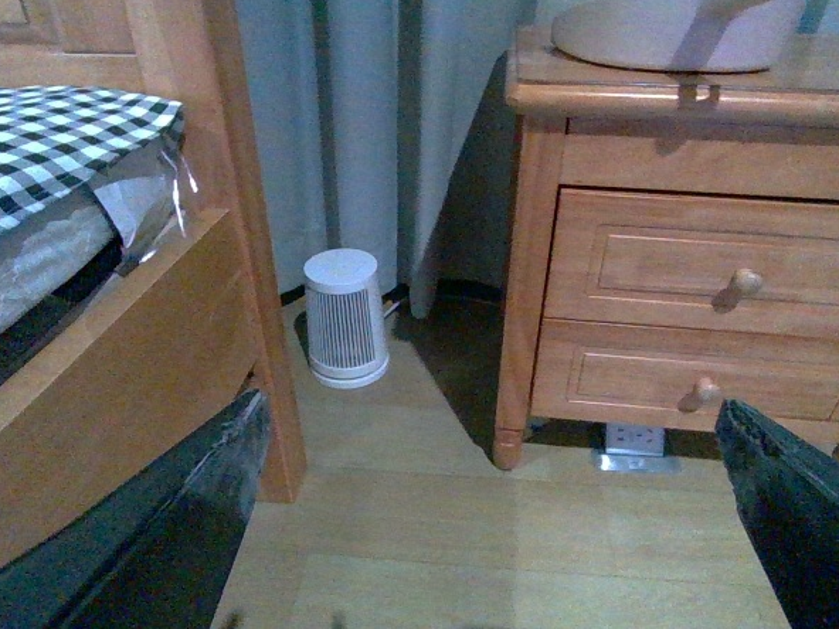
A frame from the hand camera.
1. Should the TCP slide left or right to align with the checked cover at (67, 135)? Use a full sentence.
For alignment with the checked cover at (67, 135), the direction of travel is left.
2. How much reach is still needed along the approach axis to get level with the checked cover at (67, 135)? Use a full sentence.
The remaining forward travel before the fingers are even with the checked cover at (67, 135) is 10.7 in.
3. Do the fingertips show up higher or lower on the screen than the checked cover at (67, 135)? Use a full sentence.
In the image, the fingertips appear lower than the checked cover at (67, 135).
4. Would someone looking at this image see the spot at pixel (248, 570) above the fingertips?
No.
